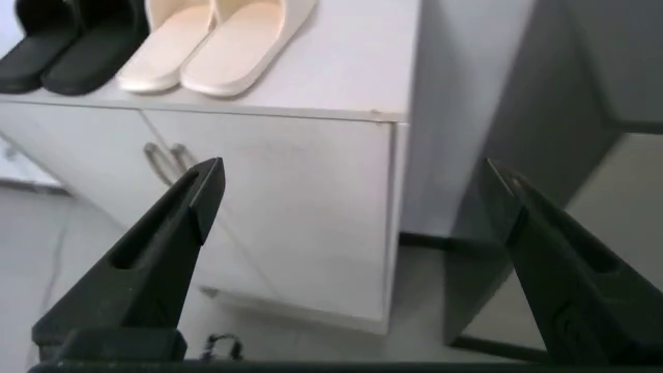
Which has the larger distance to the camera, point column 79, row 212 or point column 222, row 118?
point column 79, row 212

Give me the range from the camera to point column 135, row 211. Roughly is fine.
29 inches

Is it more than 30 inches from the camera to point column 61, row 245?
yes

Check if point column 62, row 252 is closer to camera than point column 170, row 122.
no

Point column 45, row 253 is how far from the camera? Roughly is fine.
44 inches

